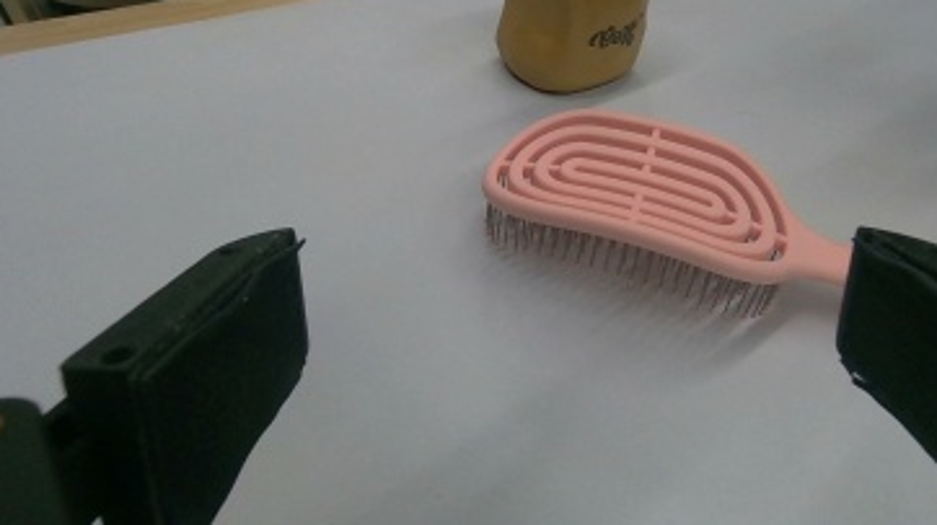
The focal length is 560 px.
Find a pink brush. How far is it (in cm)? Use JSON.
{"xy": [622, 195], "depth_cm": 19.9}
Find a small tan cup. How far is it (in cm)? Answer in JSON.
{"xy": [573, 27], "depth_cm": 28.9}
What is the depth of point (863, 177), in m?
0.279
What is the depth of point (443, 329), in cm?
19.4
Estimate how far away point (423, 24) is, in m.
0.374
